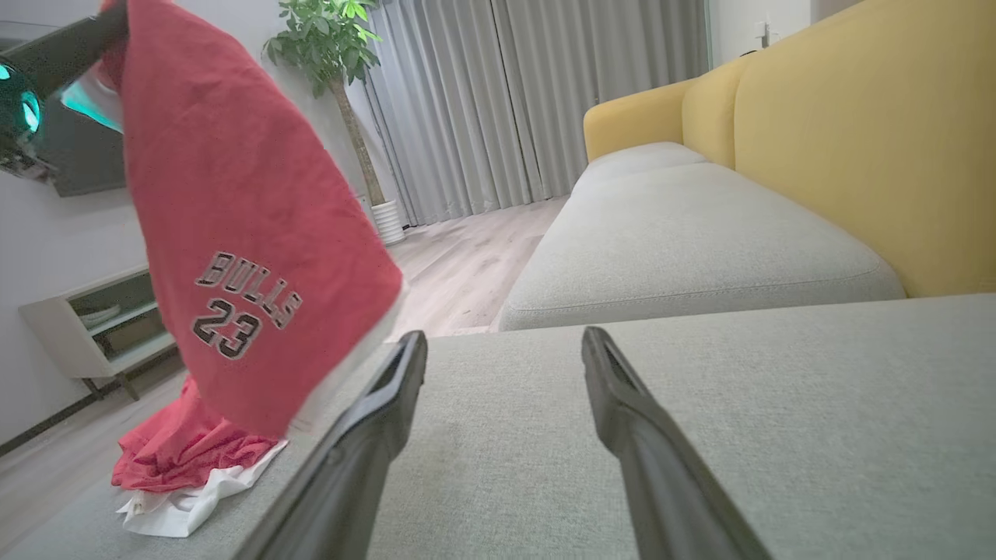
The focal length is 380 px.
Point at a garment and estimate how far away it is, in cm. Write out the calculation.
Location: (275, 271)
Edge pixels: (125, 43), (326, 375)
Span in the image = √((326 − 125)² + (375 − 43)²) = 388 px
Real span ≈ 23.8 cm
Distance from the camera = focal length × real span / span in the image = 380 × 23.8 / 388 = 23.3 cm
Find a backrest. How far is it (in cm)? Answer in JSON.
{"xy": [866, 113], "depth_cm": 54.7}
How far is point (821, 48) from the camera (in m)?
0.687
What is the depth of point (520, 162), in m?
3.626
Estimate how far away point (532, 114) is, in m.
3.420
